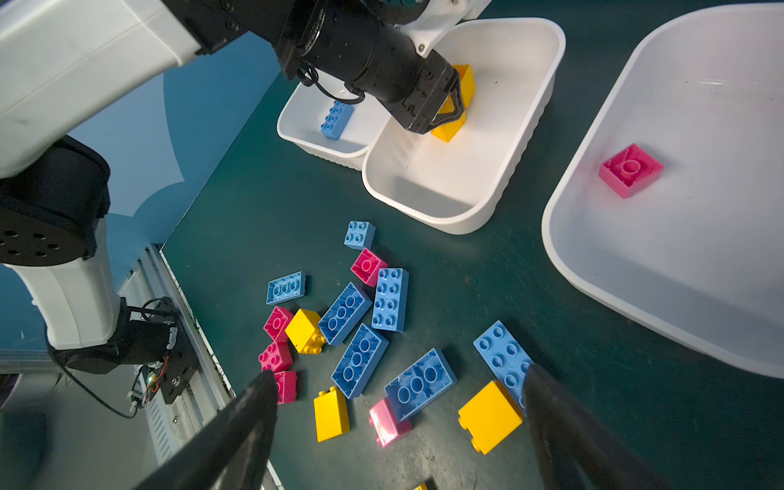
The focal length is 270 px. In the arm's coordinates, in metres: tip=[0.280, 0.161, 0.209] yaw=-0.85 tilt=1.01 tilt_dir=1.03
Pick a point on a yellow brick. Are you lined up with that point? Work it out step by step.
Yellow brick: at (491, 415)
Where the gripper would land if lowered vertically: (484, 377)
Error right in the image ≈ 0.006 m
Error up in the image ≈ -0.025 m
Image right, in the arm's axes = (cos(yaw), sin(yaw)) = (cos(-0.85), sin(-0.85)) = (0.660, -0.751)
Image up, in the arm's axes = (-sin(yaw), cos(yaw)) = (0.751, 0.660)
Move = error right * image right + error up * image up = 0.006 * (0.660, -0.751) + (-0.025) * (0.751, 0.660) = (-0.015, -0.021) m
New position = tip + move = (0.280, 0.161) + (-0.015, -0.021) = (0.265, 0.140) m
Length of the move = sqrt((-0.015)^2 + (-0.021)^2) = 0.026 m
Lined up (within 0.02 m)? 0.026 >= 0.02, so no
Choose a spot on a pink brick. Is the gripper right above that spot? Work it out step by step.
Pink brick: at (276, 358)
Where the gripper would land if lowered vertically: (484, 377)
Error right in the image ≈ -0.248 m
Error up in the image ≈ 0.021 m
Image right, in the arm's axes = (cos(yaw), sin(yaw)) = (cos(-0.85), sin(-0.85)) = (0.660, -0.751)
Image up, in the arm's axes = (-sin(yaw), cos(yaw)) = (0.751, 0.660)
Move = error right * image right + error up * image up = -0.248 * (0.660, -0.751) + 0.021 * (0.751, 0.660) = (-0.148, 0.200) m
New position = tip + move = (0.280, 0.161) + (-0.148, 0.200) = (0.132, 0.361) m
Length of the move = sqrt((-0.148)^2 + 0.200^2) = 0.249 m
Lined up (within 0.02 m)? 0.249 >= 0.02, so no
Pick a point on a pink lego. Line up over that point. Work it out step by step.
Pink lego: at (633, 169)
Where the gripper would land if lowered vertically: (484, 377)
Error right in the image ≈ 0.158 m
Error up in the image ≈ 0.158 m
Image right, in the arm's axes = (cos(yaw), sin(yaw)) = (cos(-0.85), sin(-0.85)) = (0.660, -0.751)
Image up, in the arm's axes = (-sin(yaw), cos(yaw)) = (0.751, 0.660)
Move = error right * image right + error up * image up = 0.158 * (0.660, -0.751) + 0.158 * (0.751, 0.660) = (0.223, -0.014) m
New position = tip + move = (0.280, 0.161) + (0.223, -0.014) = (0.503, 0.147) m
Length of the move = sqrt(0.223^2 + (-0.014)^2) = 0.223 m
Lined up already (within 0.02 m)? 0.223 >= 0.02, so no
